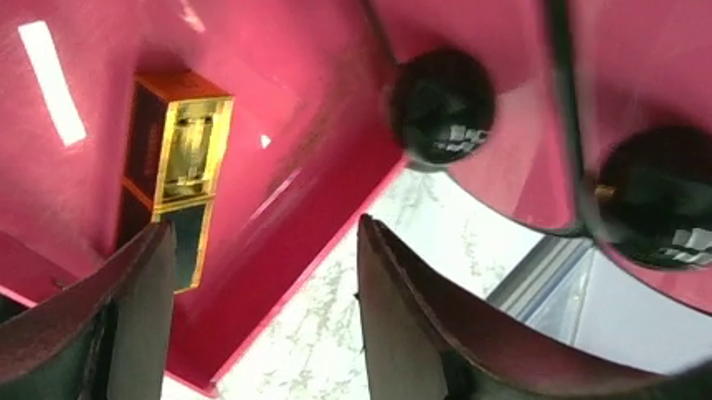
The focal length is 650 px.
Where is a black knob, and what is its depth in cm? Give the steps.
Location: (671, 189)
Opposite edges: (657, 127), (685, 268)
Apparent size = √((685 − 657)² + (268 − 127)²) = 144 px
True size ≈ 3.0 cm
Distance from the camera = focal length × true size / apparent size = 650 × 3.0 / 144 = 13.5 cm
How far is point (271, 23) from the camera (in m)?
0.23
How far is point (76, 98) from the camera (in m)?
0.19
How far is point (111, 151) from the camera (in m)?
0.21
